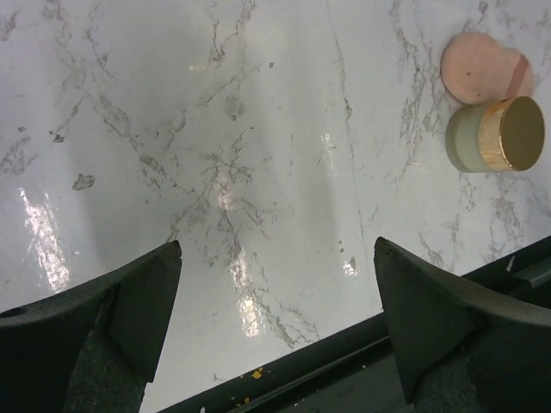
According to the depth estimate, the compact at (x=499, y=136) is two hundred thirty-nine millimetres from the camera.
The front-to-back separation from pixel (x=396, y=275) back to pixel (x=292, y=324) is one hundred ten millimetres.
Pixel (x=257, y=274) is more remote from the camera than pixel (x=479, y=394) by one hundred forty-six millimetres.
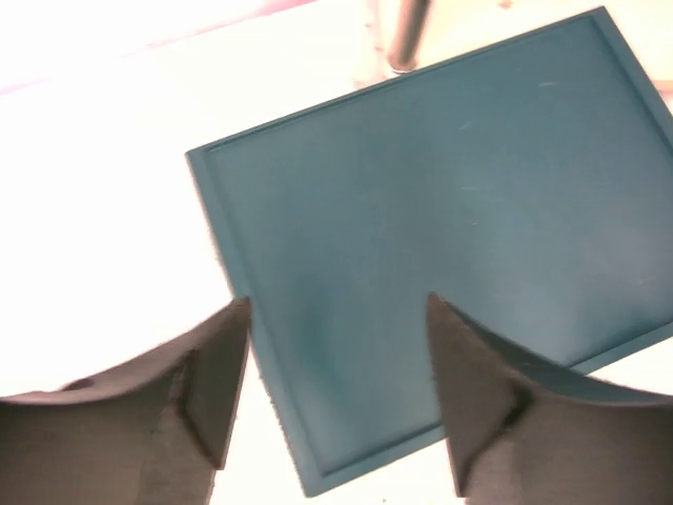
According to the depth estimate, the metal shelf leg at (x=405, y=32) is three hundred fifty-seven millimetres from the camera.
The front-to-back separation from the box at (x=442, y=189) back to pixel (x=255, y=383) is one hundred twenty-six millimetres.
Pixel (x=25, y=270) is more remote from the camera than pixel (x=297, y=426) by one hundred seventy-eight millimetres.
